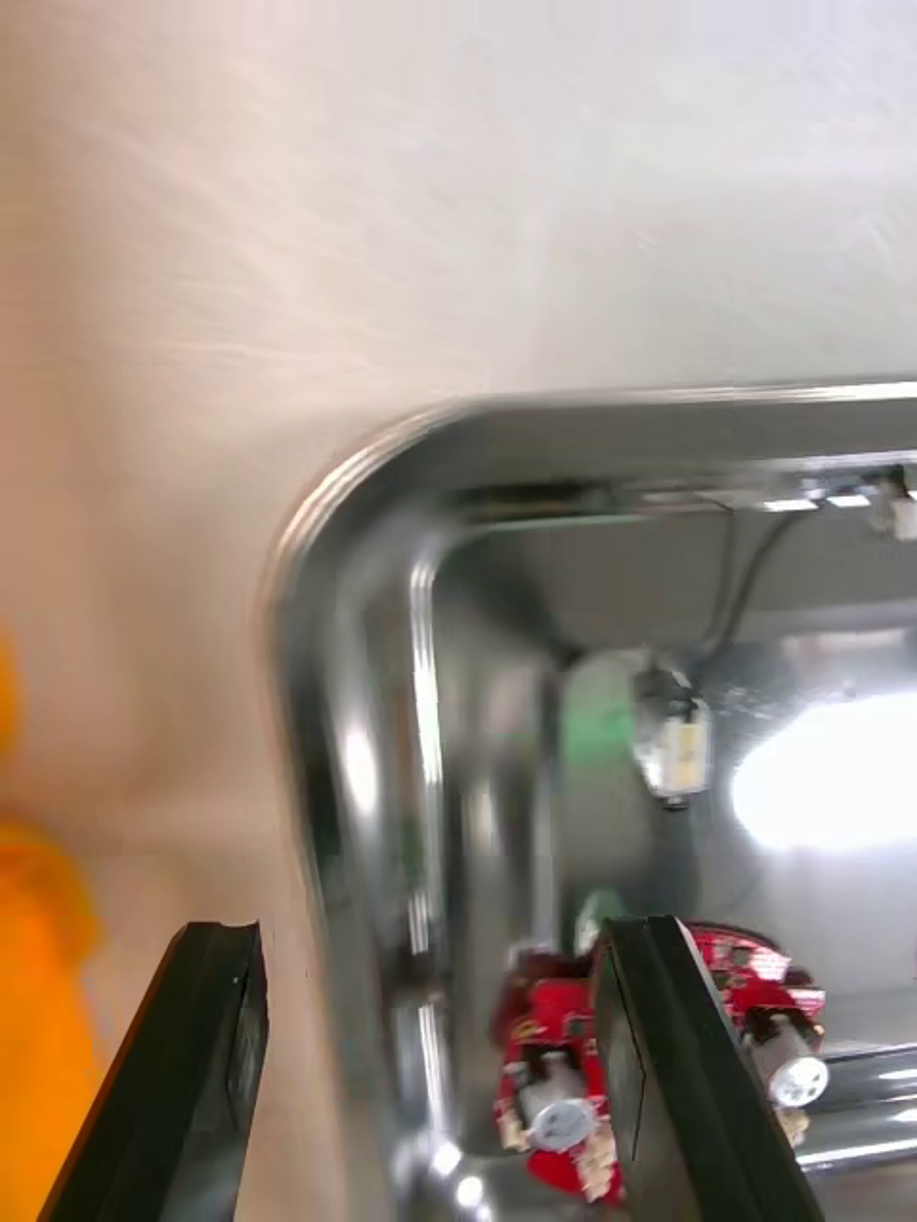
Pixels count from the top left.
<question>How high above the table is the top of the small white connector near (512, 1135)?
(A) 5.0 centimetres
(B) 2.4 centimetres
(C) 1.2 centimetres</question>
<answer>B</answer>
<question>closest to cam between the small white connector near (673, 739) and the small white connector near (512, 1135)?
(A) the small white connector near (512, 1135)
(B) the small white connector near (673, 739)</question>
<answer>B</answer>
